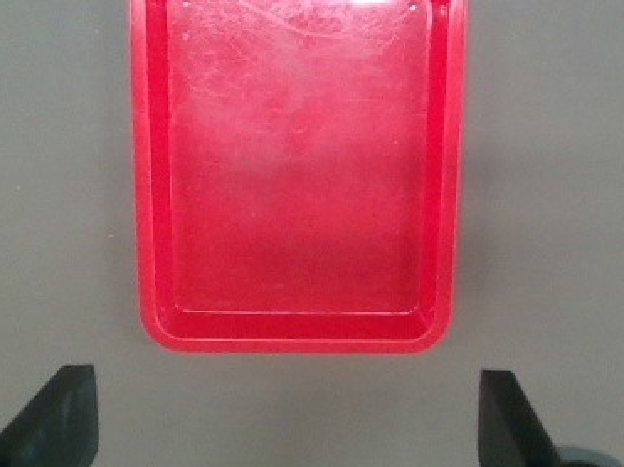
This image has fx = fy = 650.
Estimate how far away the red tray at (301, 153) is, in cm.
52.6
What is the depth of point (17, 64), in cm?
54.3
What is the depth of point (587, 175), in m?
0.565
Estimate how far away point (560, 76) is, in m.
0.550
